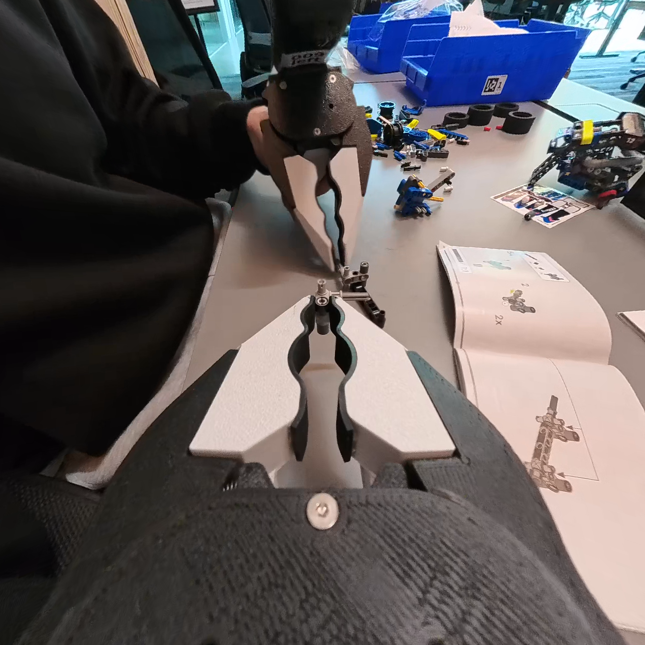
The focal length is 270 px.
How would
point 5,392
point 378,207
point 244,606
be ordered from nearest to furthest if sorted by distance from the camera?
1. point 244,606
2. point 5,392
3. point 378,207

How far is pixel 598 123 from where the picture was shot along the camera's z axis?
0.307 metres

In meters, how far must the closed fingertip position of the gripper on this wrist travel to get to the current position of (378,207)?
0.231

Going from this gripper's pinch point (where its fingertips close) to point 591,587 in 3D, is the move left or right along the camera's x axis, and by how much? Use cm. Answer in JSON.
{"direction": "right", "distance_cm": 12.1}

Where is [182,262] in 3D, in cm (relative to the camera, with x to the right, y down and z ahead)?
(-14.7, -6.3, 28.6)

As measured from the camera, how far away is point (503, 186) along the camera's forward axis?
354mm

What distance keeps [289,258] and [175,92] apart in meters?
1.359

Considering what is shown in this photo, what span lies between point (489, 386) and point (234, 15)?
676.6cm

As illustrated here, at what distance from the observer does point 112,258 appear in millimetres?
230

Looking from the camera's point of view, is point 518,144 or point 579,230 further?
point 518,144

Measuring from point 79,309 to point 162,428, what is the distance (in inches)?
7.85

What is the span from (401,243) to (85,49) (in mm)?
353

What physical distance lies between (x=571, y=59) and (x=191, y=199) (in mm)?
757

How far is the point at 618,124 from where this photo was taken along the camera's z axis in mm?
302

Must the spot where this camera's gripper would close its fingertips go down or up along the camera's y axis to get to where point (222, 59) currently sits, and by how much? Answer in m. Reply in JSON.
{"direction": "up", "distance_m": 3.768}

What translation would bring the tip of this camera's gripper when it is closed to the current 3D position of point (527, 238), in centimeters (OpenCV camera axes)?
(21.6, -7.4, 13.3)

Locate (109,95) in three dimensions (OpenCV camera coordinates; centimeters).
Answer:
(-22.7, -24.1, 28.8)

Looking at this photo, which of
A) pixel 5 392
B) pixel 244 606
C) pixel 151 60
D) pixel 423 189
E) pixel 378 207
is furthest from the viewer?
pixel 151 60

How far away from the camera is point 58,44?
8.73 inches

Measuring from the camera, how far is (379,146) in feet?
1.432

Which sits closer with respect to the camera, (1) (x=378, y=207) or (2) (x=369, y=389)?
(2) (x=369, y=389)

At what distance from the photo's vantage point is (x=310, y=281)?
0.831 ft

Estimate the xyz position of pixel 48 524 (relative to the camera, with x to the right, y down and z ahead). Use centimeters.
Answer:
(-17.2, 12.7, 17.0)

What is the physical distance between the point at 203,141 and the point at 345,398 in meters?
0.355

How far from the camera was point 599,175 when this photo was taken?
32.3cm

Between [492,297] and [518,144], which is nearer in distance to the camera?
[492,297]

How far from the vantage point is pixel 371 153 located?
0.233 meters
